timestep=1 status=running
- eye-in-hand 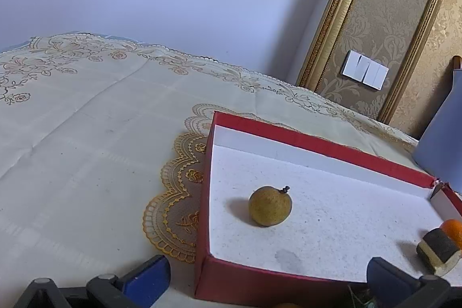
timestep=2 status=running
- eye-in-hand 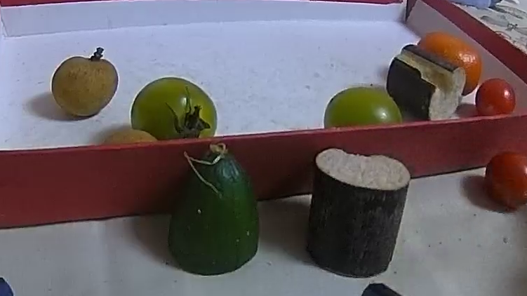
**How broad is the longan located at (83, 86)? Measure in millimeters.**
Somewhere near 31 mm.

